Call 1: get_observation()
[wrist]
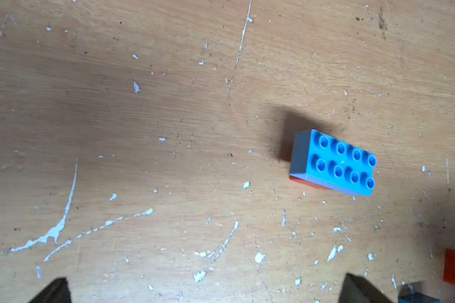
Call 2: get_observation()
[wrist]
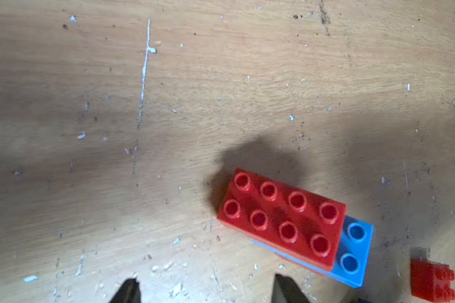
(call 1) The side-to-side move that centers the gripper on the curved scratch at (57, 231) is 9cm to the left.
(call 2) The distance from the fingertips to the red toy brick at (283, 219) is 8cm.
